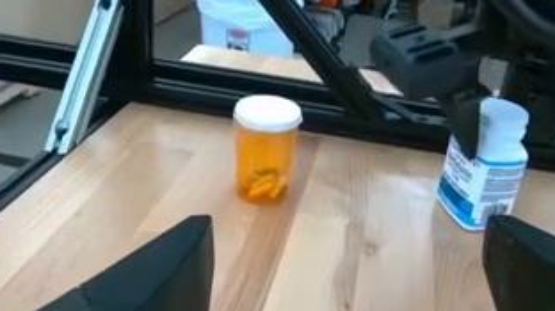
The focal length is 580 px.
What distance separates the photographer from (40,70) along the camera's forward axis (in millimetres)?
542

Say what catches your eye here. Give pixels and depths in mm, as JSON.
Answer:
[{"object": "orange bottle", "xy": [265, 148], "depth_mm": 385}]

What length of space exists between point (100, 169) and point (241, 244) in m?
0.134

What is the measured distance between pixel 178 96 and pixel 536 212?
1.039ft

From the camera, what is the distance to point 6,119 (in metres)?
2.244

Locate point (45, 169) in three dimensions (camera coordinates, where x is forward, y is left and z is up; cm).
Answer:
(42.2, 16.9, -1.0)

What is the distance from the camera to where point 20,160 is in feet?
6.503

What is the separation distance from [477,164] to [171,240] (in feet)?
1.055

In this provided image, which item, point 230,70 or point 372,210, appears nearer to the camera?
point 372,210

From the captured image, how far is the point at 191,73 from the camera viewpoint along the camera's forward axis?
22.04 inches

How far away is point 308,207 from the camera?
40.7 cm

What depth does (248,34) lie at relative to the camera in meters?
2.107

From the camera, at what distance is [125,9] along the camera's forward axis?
0.491 metres

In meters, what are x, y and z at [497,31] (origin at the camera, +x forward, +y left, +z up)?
(0.320, -0.125, 0.071)

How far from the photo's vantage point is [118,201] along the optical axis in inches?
15.51

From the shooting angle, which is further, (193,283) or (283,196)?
(283,196)

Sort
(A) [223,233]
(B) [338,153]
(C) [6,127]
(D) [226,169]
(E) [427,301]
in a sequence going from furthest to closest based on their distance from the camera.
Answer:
1. (C) [6,127]
2. (B) [338,153]
3. (D) [226,169]
4. (A) [223,233]
5. (E) [427,301]

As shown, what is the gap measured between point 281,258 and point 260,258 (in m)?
0.013
